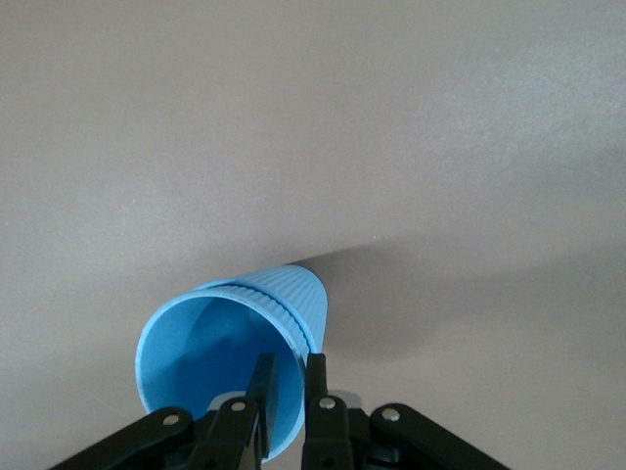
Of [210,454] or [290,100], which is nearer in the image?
[210,454]

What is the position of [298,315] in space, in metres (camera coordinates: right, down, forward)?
(-0.007, 0.034, 0.165)

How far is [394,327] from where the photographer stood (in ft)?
0.903

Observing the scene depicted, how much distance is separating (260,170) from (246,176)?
0.012m

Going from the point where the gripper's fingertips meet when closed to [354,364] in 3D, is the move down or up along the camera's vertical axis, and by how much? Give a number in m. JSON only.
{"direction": "down", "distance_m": 0.037}

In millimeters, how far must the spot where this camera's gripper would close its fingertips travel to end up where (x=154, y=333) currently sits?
64

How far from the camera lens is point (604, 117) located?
23.1 centimetres

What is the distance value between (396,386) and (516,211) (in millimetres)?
151

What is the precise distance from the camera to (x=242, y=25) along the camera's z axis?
0.268m

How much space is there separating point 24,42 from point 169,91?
0.134 metres

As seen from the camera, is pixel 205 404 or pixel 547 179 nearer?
pixel 205 404

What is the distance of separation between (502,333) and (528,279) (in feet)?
0.136

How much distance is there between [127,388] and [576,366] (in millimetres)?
352

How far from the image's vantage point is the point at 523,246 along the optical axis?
250 mm

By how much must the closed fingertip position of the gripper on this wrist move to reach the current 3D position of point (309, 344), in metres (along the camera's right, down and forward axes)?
(0.008, -0.013, 0.000)

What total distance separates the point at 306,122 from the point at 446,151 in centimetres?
9.8

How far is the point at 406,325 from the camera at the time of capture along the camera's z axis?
0.273 m

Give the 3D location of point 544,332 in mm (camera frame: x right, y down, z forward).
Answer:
(155, 65, 255)

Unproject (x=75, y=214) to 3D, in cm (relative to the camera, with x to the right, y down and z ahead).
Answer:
(-20.2, -1.8, 31.6)

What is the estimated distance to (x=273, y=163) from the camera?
276 mm

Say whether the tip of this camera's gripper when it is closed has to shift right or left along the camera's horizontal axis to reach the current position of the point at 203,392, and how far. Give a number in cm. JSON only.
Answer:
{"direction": "left", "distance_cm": 4.6}

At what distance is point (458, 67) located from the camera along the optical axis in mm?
244

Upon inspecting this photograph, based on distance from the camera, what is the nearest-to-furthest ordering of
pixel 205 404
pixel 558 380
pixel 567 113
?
1. pixel 205 404
2. pixel 567 113
3. pixel 558 380

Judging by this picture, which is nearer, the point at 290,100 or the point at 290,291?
the point at 290,291

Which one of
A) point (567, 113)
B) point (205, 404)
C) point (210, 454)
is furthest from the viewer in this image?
point (567, 113)

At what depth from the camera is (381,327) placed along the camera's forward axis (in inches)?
10.91

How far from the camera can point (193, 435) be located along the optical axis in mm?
111
